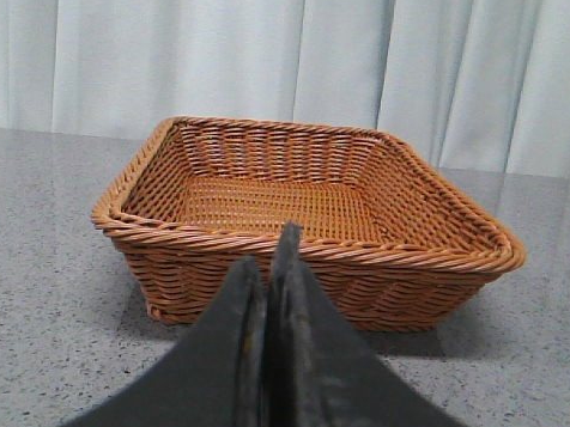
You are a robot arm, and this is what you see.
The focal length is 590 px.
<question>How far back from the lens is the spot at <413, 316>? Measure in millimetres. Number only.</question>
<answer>348</answer>
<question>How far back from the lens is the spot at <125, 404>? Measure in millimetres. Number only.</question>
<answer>68</answer>
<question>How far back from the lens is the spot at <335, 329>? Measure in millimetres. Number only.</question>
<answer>90</answer>
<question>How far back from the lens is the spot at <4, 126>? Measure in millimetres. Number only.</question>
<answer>773</answer>
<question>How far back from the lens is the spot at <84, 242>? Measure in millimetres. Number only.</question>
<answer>446</answer>
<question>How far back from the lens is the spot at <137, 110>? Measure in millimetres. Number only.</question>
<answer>775</answer>
